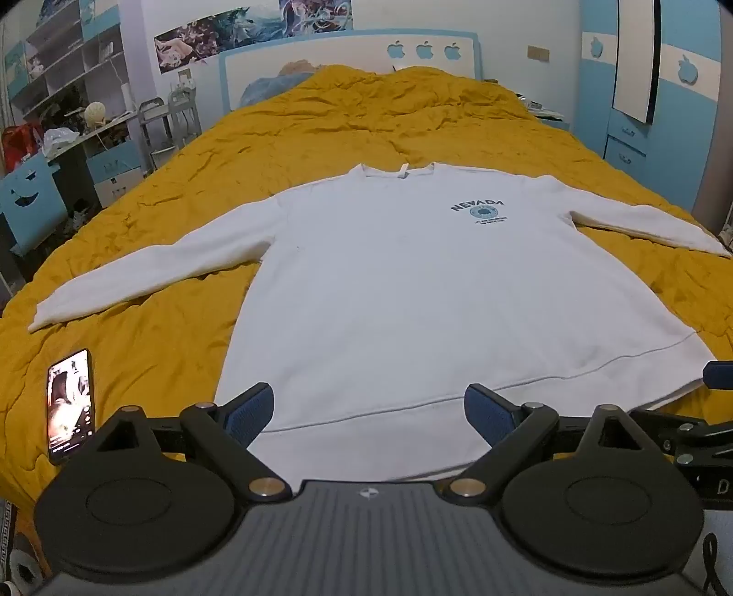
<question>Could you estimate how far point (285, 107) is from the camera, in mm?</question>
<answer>Maybe 1248 millimetres.</answer>
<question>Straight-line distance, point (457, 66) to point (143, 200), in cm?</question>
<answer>The distance is about 182.9 centimetres.</answer>
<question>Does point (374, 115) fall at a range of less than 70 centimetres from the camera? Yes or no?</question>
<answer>No</answer>
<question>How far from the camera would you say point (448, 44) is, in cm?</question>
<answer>Estimated at 151.9 centimetres.</answer>
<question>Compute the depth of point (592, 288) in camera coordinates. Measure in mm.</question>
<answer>The depth is 331 millimetres.</answer>
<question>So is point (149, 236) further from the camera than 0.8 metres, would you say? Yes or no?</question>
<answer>No</answer>
